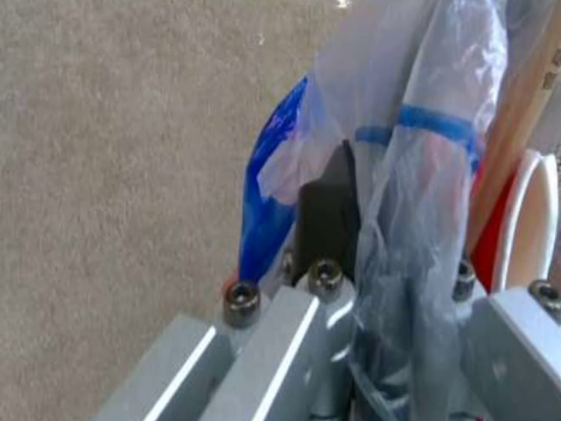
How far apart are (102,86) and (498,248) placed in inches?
15.29

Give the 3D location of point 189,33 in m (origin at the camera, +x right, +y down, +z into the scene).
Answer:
(-0.099, -0.147, 0.466)

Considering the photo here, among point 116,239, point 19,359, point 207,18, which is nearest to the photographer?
point 19,359

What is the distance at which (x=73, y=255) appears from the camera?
0.39 m

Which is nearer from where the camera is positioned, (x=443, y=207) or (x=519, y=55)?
(x=443, y=207)

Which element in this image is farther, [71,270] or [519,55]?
[71,270]

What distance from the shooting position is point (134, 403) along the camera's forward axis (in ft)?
0.24

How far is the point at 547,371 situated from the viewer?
0.07 m

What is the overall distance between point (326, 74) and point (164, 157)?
1.094ft

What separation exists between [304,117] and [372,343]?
0.07m

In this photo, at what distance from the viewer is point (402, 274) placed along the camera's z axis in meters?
0.09

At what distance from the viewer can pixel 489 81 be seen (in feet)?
0.29

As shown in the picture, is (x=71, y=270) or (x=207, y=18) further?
(x=207, y=18)

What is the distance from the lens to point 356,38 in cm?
11.4

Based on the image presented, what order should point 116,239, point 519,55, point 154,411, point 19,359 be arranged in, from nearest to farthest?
point 154,411
point 519,55
point 19,359
point 116,239

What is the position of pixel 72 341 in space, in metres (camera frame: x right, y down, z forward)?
(-0.174, 0.082, 0.380)

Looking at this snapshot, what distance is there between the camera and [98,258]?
0.40m

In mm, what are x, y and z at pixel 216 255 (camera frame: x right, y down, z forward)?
(-63, 34, 438)

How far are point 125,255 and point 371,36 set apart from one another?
1.137 feet

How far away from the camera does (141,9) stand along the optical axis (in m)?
0.45

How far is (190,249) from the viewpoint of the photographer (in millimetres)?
429

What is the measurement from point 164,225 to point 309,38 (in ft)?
0.82

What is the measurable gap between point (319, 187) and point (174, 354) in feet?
0.16
